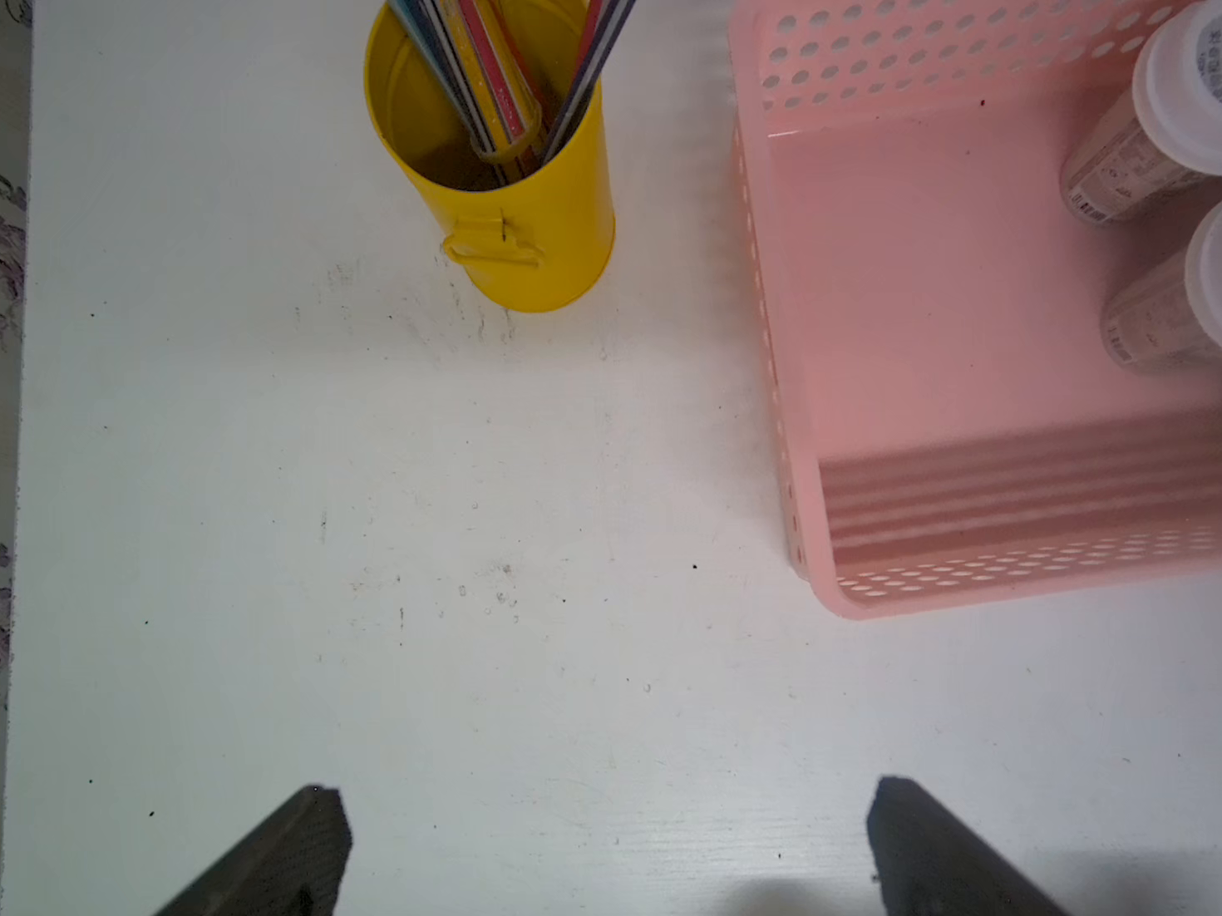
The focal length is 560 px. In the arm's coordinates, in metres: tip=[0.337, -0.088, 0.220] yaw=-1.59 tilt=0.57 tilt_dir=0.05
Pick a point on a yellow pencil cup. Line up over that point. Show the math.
Yellow pencil cup: at (528, 237)
Going straight down, the gripper lands at: (629, 629)
Error right in the image ≈ -0.040 m
Error up in the image ≈ 0.164 m
Image right, in the arm's axes = (cos(yaw), sin(yaw)) = (cos(-1.59), sin(-1.59)) = (-0.019, -1.000)
Image up, in the arm's axes = (-sin(yaw), cos(yaw)) = (1.000, -0.019)
Move = error right * image right + error up * image up = -0.040 * (-0.019, -1.000) + 0.164 * (1.000, -0.019) = (0.165, 0.037) m
Goal = tip + move = (0.337, -0.088) + (0.165, 0.037) = (0.502, -0.051) m
Length of the move = sqrt(0.165^2 + 0.037^2) = 0.169 m
Lined up before the move (within 0.02 m)? 0.169 >= 0.02, so no
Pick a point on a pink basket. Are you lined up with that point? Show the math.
Pink basket: at (993, 469)
Going straight down, the gripper lands at: (629, 629)
Error right in the image ≈ 0.195 m
Error up in the image ≈ 0.079 m
Image right, in the arm's axes = (cos(yaw), sin(yaw)) = (cos(-1.59), sin(-1.59)) = (-0.019, -1.000)
Image up, in the arm's axes = (-sin(yaw), cos(yaw)) = (1.000, -0.019)
Move = error right * image right + error up * image up = 0.195 * (-0.019, -1.000) + 0.079 * (1.000, -0.019) = (0.075, -0.197) m
Goal = tip + move = (0.337, -0.088) + (0.075, -0.197) = (0.412, -0.285) m
Length of the move = sqrt(0.075^2 + (-0.197)^2) = 0.211 m
Lined up (within 0.02 m)? 0.211 >= 0.02, so no
